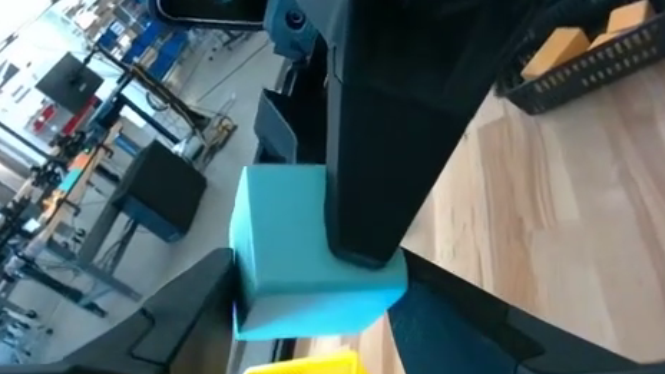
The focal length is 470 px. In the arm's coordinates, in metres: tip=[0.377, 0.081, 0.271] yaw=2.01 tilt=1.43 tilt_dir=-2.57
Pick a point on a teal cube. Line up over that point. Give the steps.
Teal cube: pixel (316, 295)
Going straight down, the gripper lands at: (315, 271)
Gap right in the image ≈ 0.007 m
Gap up in the image ≈ -0.021 m
Image right, in the arm's axes = (cos(yaw), sin(yaw)) = (cos(2.01), sin(2.01)) = (-0.425, 0.905)
Image up, in the arm's axes = (-sin(yaw), cos(yaw)) = (-0.905, -0.425)
Move = gap right × image right + gap up × image up = 0.007 × (-0.425, 0.905) + (-0.021) × (-0.905, -0.425) = (0.016, 0.015) m
Target = tip + move = (0.377, 0.081) + (0.016, 0.015) = (0.393, 0.096) m
Distance to move = √(0.016² + 0.015²) = 0.022 m
Already lined up (within 0.02 m)? 0.022 ≥ 0.02, so no
